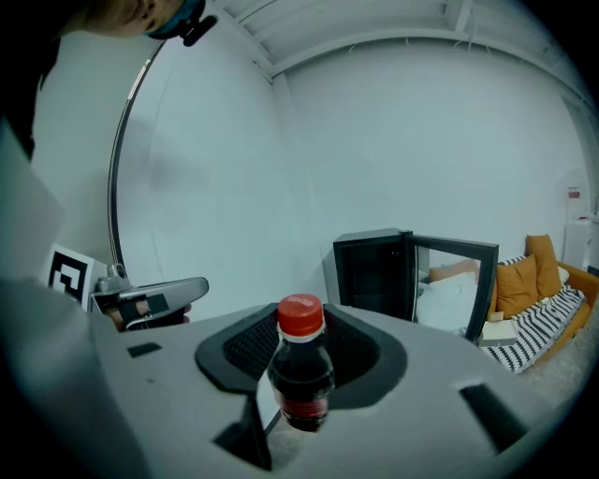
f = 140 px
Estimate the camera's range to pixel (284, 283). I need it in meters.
roughly 0.853 m
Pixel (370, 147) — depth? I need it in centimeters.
roughly 88.0 cm
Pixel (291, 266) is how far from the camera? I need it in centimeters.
roughly 95.9 cm
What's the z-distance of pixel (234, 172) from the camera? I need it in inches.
roughly 24.3 in
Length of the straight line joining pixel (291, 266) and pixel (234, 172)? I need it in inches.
roughly 26.4 in
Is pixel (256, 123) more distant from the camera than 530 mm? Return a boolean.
true
